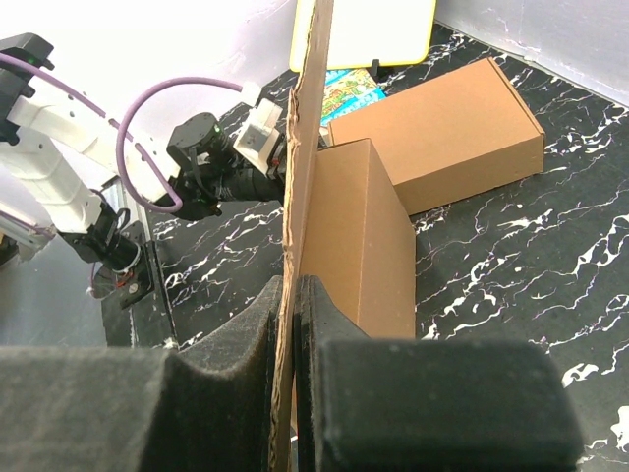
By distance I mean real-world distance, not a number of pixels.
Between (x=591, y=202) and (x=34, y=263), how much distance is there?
107.7cm

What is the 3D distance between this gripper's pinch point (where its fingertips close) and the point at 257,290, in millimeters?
443

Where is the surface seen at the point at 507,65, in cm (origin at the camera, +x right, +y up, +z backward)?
(31.6, 28.6, -62.8)

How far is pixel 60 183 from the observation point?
1.768 feet

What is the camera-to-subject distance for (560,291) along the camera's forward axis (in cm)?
41.5

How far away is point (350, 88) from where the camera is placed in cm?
72.0

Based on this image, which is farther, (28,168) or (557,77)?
(557,77)

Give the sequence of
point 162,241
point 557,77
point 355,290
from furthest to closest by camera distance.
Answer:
point 162,241
point 557,77
point 355,290

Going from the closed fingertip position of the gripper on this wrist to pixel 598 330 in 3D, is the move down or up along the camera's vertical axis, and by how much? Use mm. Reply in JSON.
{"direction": "down", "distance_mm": 74}

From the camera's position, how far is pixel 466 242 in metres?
0.489

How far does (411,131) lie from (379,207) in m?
0.222

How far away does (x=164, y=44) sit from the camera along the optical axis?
795 mm

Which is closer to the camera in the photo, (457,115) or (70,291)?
(457,115)

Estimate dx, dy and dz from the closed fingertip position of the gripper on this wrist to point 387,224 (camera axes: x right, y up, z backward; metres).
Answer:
(0.082, 0.032, -0.248)

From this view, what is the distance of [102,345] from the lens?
651mm

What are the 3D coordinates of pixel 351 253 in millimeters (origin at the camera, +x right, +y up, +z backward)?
(29, -11, -316)

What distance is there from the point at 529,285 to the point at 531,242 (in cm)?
5.7

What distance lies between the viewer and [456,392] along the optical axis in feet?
0.103

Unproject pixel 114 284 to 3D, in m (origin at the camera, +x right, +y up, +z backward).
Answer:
(-0.377, -0.084, -0.721)

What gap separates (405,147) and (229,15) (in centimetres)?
53.3

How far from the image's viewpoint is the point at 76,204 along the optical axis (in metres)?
0.574

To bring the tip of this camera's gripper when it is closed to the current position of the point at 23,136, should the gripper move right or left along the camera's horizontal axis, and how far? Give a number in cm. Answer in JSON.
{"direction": "left", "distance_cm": 34.6}

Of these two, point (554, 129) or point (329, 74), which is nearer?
point (554, 129)

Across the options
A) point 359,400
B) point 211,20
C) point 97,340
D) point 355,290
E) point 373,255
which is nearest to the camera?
point 359,400

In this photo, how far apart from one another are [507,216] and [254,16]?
676mm

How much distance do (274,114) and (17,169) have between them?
0.362 meters

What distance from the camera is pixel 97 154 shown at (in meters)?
0.454
